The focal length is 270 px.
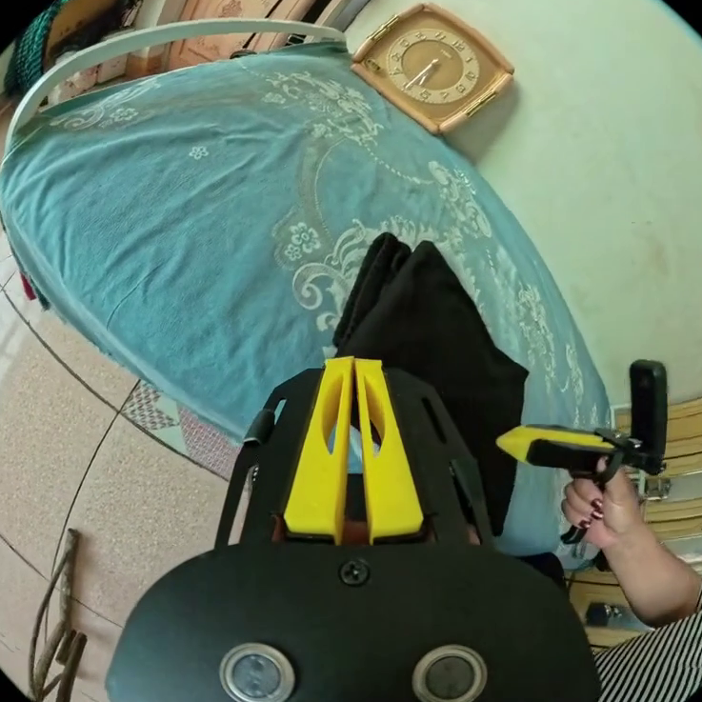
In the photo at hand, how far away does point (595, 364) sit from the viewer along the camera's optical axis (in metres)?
1.120

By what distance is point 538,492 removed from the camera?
1.593 feet

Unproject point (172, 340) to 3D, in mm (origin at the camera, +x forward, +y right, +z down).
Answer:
(206, -157, -12)

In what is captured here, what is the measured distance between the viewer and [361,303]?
28.4 centimetres

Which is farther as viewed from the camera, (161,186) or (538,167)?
(538,167)

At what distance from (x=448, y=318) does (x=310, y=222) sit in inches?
8.40

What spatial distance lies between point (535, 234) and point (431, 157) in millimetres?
583

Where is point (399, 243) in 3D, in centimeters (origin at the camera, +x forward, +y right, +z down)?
(33.2, 6.3, -14.1)

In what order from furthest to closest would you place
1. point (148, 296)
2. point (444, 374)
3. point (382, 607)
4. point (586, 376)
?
point (586, 376) > point (444, 374) > point (148, 296) > point (382, 607)

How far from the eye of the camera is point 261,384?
0.768 feet

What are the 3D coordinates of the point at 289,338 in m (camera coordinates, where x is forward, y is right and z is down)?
(0.256, -0.060, -0.013)

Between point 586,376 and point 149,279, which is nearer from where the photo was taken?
point 149,279

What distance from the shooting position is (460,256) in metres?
0.509

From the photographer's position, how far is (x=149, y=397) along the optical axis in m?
0.621

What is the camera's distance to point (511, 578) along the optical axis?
3.9 centimetres

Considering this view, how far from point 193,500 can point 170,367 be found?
2.070 ft

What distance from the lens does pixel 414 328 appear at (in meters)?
0.290

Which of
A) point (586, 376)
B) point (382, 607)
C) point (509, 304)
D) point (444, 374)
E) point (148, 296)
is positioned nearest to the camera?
point (382, 607)

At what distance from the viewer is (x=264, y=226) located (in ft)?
0.917

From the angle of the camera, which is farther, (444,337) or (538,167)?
(538,167)

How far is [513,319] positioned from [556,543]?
678 millimetres

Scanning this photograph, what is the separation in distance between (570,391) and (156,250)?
1.083 meters

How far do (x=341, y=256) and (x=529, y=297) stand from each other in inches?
24.57
